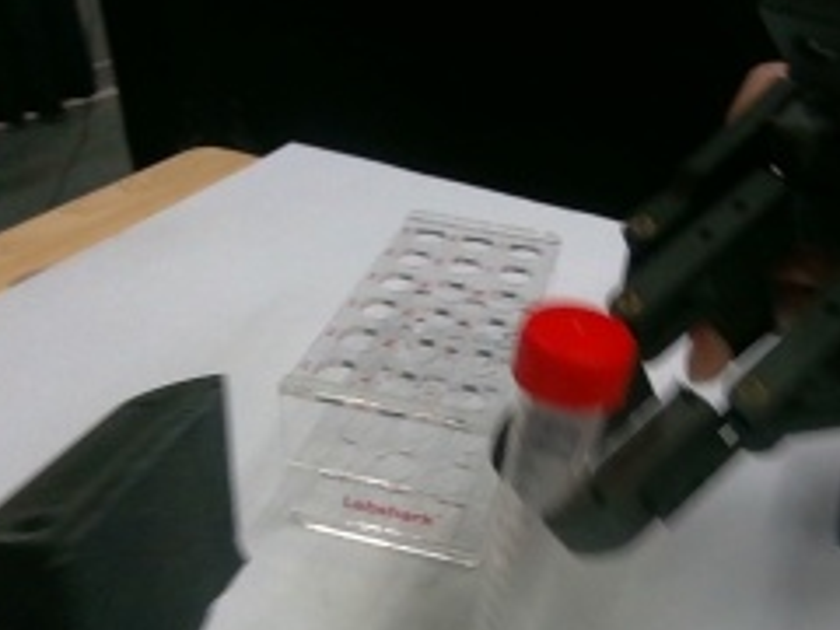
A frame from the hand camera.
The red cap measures 2.1 cm across.
